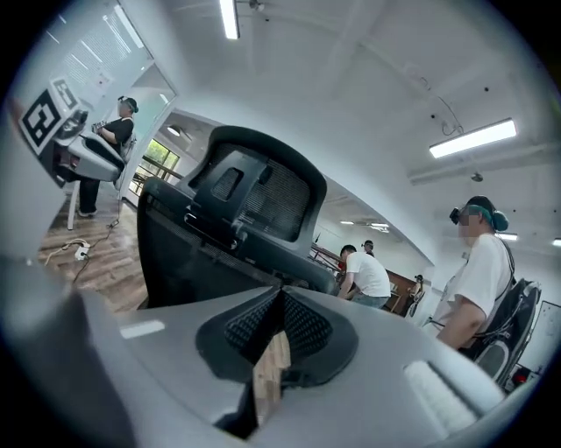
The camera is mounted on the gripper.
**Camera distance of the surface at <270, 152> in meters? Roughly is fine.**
0.21 m

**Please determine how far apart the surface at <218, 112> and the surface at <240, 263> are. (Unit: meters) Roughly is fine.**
2.82 m

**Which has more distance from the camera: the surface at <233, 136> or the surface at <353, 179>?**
the surface at <353, 179>

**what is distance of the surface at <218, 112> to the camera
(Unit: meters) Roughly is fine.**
1.85 m

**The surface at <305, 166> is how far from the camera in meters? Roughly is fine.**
0.22 m

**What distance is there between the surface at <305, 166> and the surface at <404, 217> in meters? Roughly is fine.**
3.36 m

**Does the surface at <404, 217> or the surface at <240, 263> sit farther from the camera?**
the surface at <404, 217>

